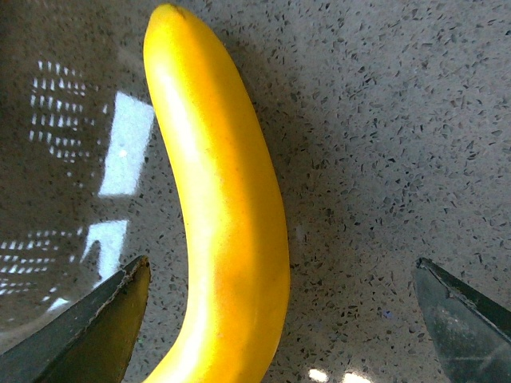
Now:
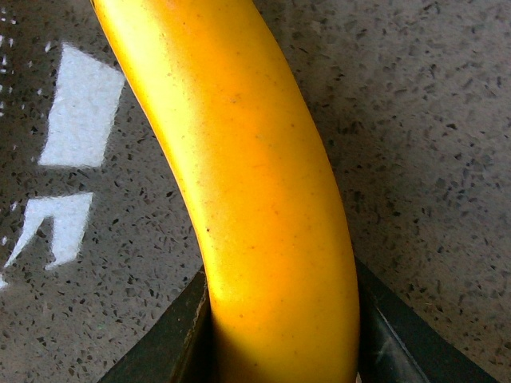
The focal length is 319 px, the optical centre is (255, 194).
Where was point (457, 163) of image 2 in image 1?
[398, 186]
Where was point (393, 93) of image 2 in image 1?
[349, 138]
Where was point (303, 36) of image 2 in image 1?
[284, 100]
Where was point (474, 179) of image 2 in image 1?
[411, 197]
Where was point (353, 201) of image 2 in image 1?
[325, 216]
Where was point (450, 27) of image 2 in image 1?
[386, 92]
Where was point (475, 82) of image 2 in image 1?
[405, 129]
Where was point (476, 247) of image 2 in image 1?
[416, 246]
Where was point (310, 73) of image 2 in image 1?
[290, 126]
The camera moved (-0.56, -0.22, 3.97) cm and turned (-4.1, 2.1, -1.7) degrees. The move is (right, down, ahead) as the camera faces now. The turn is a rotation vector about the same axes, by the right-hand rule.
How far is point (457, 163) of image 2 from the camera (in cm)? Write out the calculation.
Match in image 1: (398, 186)
Lens distortion: small
With the camera's turn undone = (398, 186) rotated by (4.1, -2.1, 1.7) degrees = (385, 167)
Shift in x = 385 - 457 = -72 px
Pixels from centre = 385 - 255 = 130 px
Depth = (focal length × move right - pixels from centre × move ahead) / shift = (319 × (-0.56) - 130 × 3.97) / (-72) = (-178.64 - 516.1) / (-72) = -694.74 / (-72) = 9.6 cm
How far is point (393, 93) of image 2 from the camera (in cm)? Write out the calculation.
Match in image 1: (349, 138)
Lens distortion: small
With the camera's turn undone = (349, 138) rotated by (4.1, -2.1, 1.7) degrees = (340, 118)
Shift in x = 340 - 393 = -53 px
Pixels from centre = 340 - 255 = 85 px
Depth = (focal length × move right - pixels from centre × move ahead) / shift = (319 × (-0.56) - 85 × 3.97) / (-53) = (-178.64 - 337.45) / (-53) = -516.09 / (-53) = 9.7 cm
